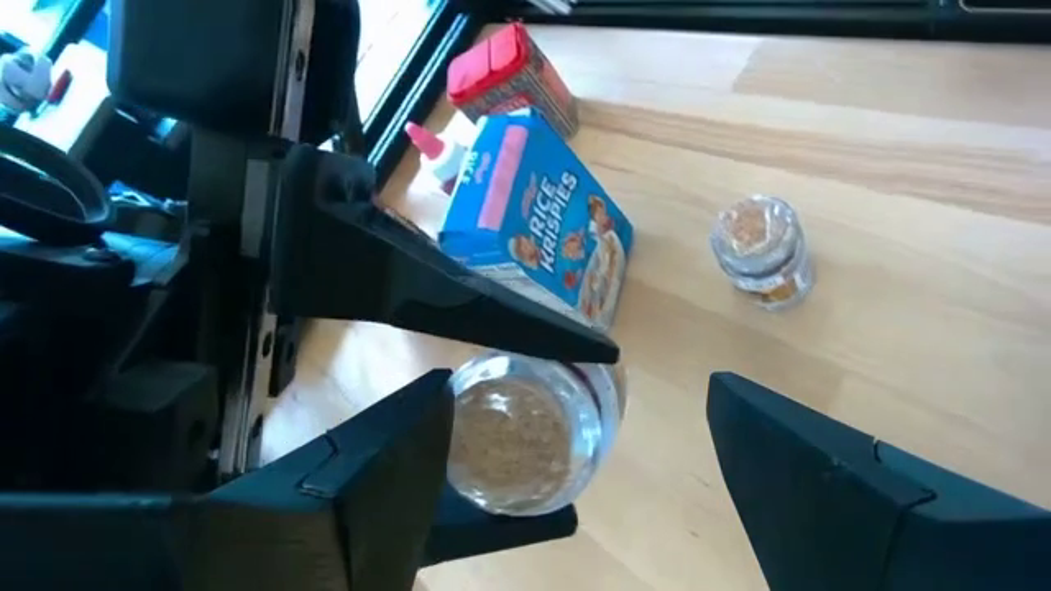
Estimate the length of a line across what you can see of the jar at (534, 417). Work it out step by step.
Actual size ≈ 3.4 cm
Opposite edges: (521, 515), (542, 360)
Size in pixels = sqrt((542 - 521)^2 + (515 - 360)^2) = 156 px
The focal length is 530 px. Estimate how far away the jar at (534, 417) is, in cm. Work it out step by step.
Depth = focal length * actual size / size in pixels = 530 * 3.4 / 156 = 11.6 cm
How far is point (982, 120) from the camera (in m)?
0.262
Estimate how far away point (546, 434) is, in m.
0.111
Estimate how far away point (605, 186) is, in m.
0.374
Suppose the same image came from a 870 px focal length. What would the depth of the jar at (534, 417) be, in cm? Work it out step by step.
Depth = focal length * actual size / size in pixels = 870 * 3.4 / 156 = 19.0 cm
